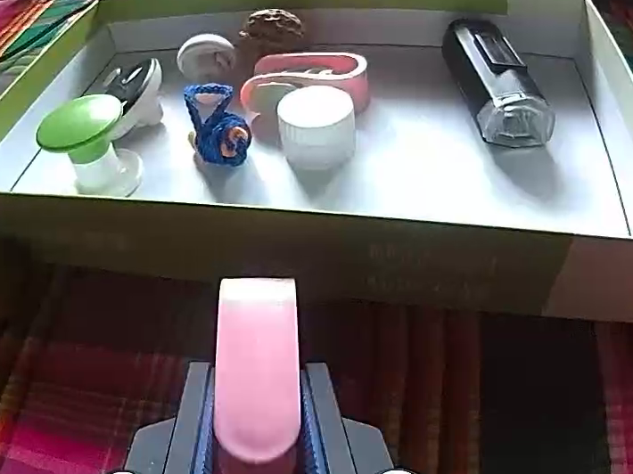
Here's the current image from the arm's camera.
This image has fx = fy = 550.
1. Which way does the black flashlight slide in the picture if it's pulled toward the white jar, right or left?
Left
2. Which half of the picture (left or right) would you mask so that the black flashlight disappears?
Right
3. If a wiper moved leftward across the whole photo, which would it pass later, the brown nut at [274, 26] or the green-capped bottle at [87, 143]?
The green-capped bottle
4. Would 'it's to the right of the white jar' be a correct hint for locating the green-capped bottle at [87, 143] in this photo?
No
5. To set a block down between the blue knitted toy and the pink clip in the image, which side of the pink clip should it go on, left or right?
Left
